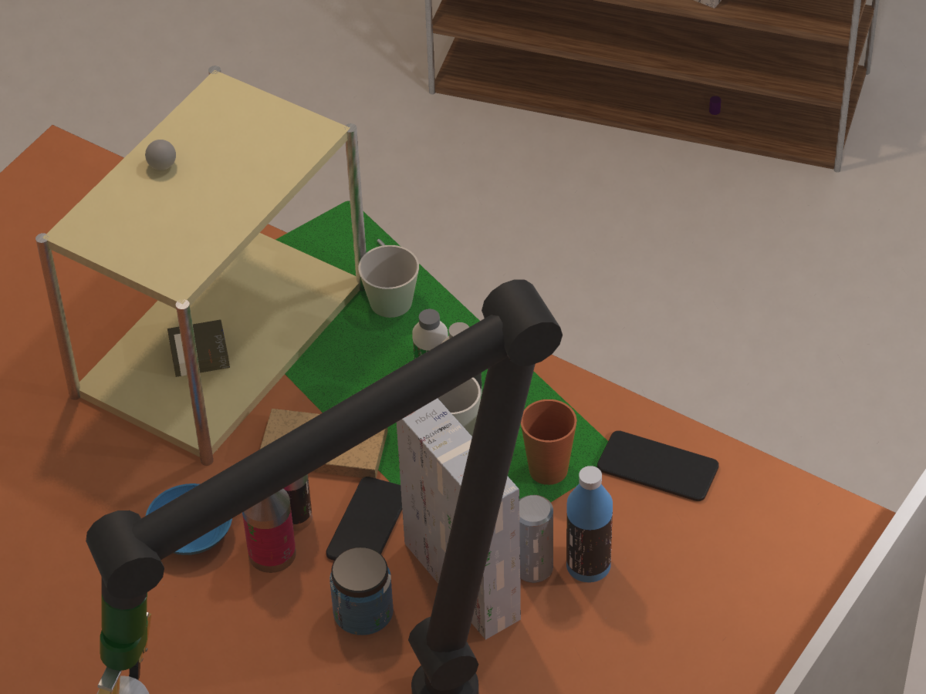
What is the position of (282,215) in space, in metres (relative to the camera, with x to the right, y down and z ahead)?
(-0.346, -0.251, 4.828)

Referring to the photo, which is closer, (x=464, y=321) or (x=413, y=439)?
(x=413, y=439)

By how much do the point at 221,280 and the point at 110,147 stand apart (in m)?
1.225

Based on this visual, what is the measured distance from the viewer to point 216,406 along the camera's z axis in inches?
143.82

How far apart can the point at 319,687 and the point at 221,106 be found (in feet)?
2.811

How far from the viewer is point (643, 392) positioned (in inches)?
177.47

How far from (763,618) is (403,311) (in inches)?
29.56

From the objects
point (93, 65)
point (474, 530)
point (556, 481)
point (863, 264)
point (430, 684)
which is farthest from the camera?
point (93, 65)

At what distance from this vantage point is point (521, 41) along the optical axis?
4885 mm

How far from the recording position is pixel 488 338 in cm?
282.5

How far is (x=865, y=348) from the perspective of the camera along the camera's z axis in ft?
14.981

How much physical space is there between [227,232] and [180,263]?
83 mm

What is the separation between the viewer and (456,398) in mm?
3625

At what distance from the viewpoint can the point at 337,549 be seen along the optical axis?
137.22 inches

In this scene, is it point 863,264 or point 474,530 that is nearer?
point 474,530

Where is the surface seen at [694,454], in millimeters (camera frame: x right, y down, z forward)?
(329, 153, 3583)

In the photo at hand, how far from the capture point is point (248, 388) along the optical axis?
3.675 m
